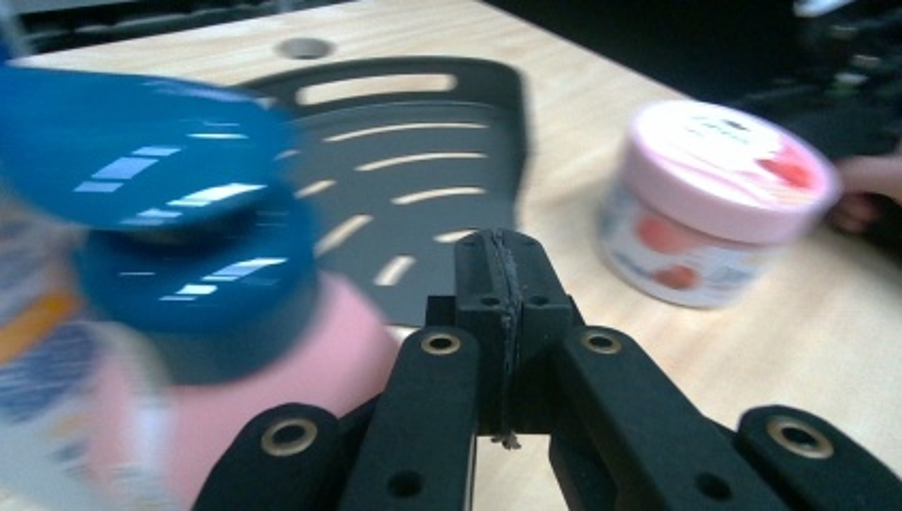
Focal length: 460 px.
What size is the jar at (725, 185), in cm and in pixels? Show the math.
Actual size ≈ 10.7 cm
Endpoints: (685, 304), (749, 115)
Apparent size = √((749 − 685)² + (304 − 115)²) = 200 px
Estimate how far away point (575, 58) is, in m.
0.47
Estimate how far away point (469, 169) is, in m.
0.31
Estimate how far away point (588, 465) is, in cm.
7.1
